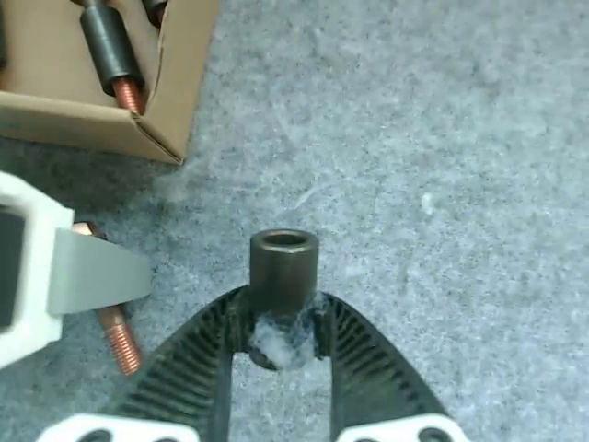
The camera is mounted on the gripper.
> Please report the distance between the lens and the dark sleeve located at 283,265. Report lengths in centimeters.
10.5
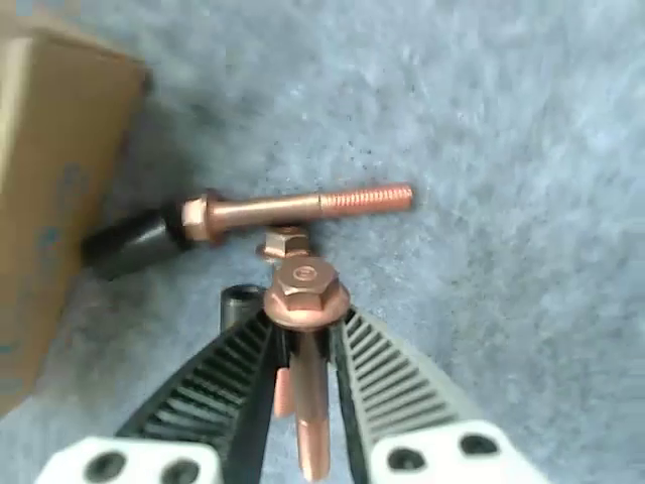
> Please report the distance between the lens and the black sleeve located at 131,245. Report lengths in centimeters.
16.9
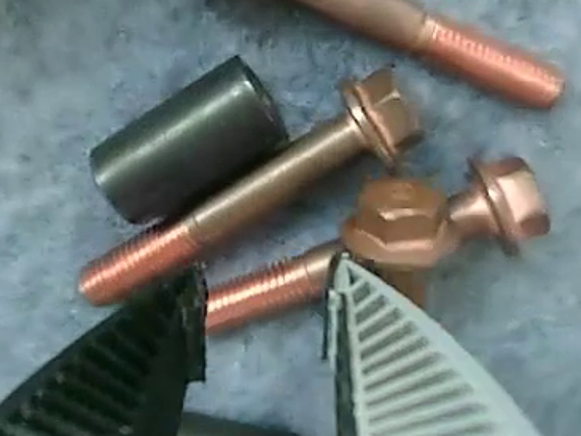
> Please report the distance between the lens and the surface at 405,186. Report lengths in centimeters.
13.9
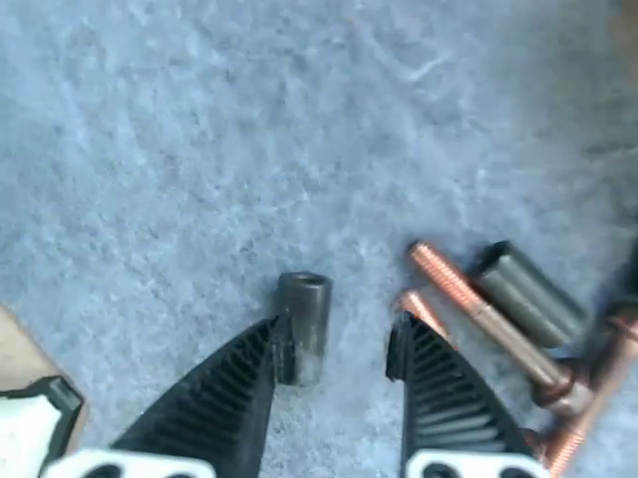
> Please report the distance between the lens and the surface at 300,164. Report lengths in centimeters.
15.1
